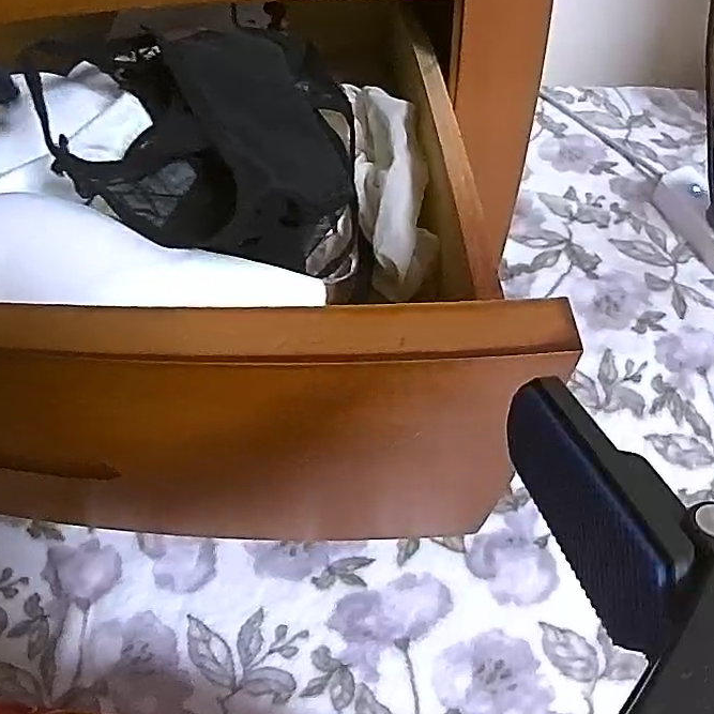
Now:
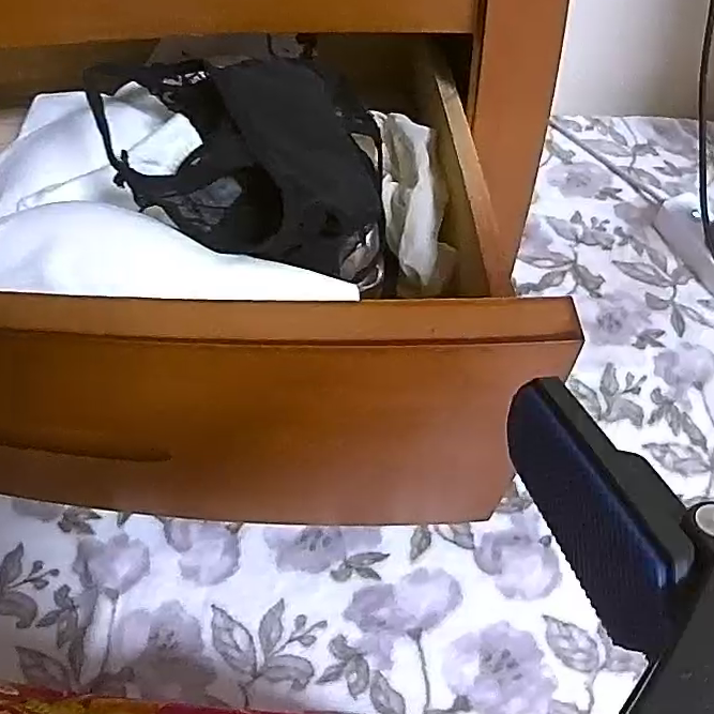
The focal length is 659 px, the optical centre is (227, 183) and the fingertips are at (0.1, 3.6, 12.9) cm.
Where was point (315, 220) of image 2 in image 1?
[274, 207]
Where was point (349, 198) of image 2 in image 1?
[312, 182]
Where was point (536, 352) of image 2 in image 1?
[527, 362]
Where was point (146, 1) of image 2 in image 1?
out of view
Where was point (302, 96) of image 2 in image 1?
[262, 71]
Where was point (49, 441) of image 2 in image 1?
[5, 455]
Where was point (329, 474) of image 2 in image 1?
[310, 486]
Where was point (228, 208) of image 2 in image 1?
[182, 195]
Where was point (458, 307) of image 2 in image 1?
[443, 311]
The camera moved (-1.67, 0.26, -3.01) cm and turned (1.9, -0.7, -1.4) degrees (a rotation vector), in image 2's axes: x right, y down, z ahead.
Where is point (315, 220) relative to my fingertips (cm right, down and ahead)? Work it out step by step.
In image 1: (274, 207)
Lens distortion: small
Corrected for the turn = (274, 207) rotated by (-1.9, 0.7, 1.4) degrees = (281, 230)
Disparity in x = 281 - 315 = -34 px
Pixels from centre = 281 - 227 = 54 px
Depth = (focal length × move right - pixels from centre × move ahead) / disparity = (659 × (-1.67) - 54 × (-3.01)) / (-34) = (-1100.53 - (-162.54)) / (-34) = -937.99 / (-34) = 27.6 cm
Right of the camera = (x - centre x) × depth / focal length = (315 - 227) × 27.6 / 659 = 3.7 cm
Down from the camera = (y - centre y) × depth / focal length = (220 - 183) × 27.6 / 659 = 1.5 cm
Offset = (right, down, depth) - fingertips = (3.7, 1.5, 27.6) - (0.1, 3.6, 12.9) = (3.6, -2.1, 14.7) cm
Would the fingertips close on that exact spot? no
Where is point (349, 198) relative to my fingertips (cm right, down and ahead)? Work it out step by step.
In image 1: (312, 182)
Lens distortion: small
Corrected for the turn = (312, 182) rotated by (-1.9, 0.7, 1.4) degrees = (320, 206)
Disparity in x = 320 - 349 = -29 px
Pixels from centre = 320 - 227 = 93 px
Depth = (focal length × move right - pixels from centre × move ahead) / disparity = (659 × (-1.67) - 93 × (-3.01)) / (-29) = (-1100.53 - (-279.93)) / (-29) = -820.6 / (-29) = 28.3 cm
Right of the camera = (x - centre x) × depth / focal length = (349 - 227) × 28.3 / 659 = 5.2 cm
Down from the camera = (y - centre y) × depth / focal length = (198 - 183) × 28.3 / 659 = 0.6 cm
Offset = (right, down, depth) - fingertips = (5.2, 0.6, 28.3) - (0.1, 3.6, 12.9) = (5.1, -3.0, 15.4) cm
Would the fingertips close on that exact spot? no
